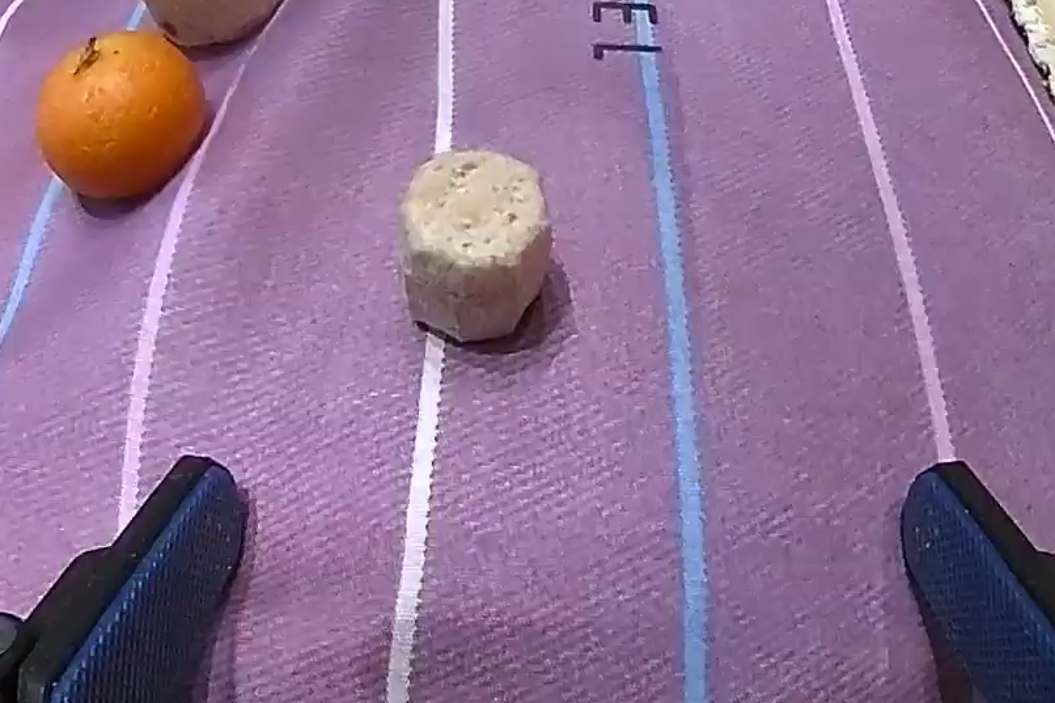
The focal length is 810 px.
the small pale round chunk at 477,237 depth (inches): 4.3
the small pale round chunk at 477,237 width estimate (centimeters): 2.1
